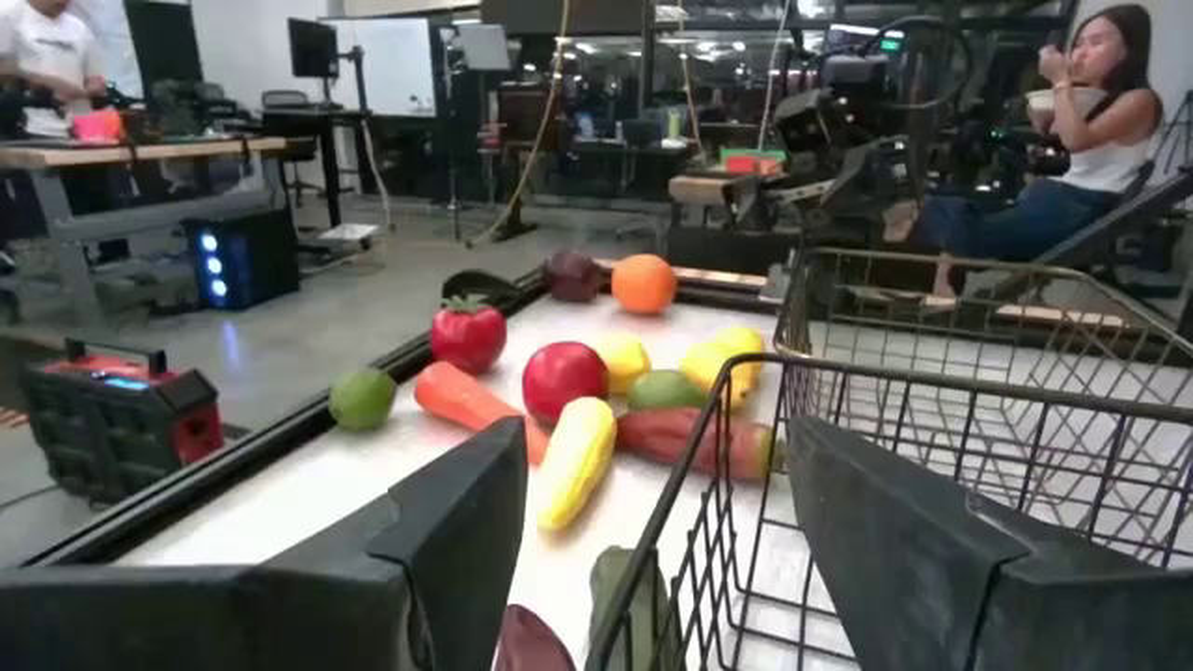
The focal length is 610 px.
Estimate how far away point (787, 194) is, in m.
0.59
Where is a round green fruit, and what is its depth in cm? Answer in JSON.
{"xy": [366, 388], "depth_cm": 46.3}
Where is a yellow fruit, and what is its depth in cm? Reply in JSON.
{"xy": [578, 457], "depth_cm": 38.7}
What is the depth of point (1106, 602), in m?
0.05
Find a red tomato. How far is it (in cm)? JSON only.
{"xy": [470, 325], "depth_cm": 55.2}
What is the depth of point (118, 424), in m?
1.51
